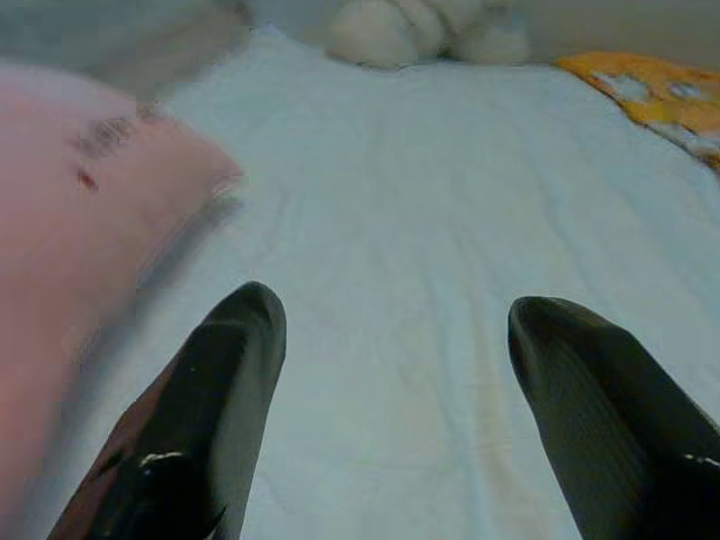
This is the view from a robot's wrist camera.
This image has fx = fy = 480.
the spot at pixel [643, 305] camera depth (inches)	15.3
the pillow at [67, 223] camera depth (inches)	9.6
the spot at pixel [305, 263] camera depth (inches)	15.3
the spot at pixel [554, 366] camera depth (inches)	3.2
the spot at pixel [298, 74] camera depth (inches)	32.6
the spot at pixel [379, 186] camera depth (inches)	20.3
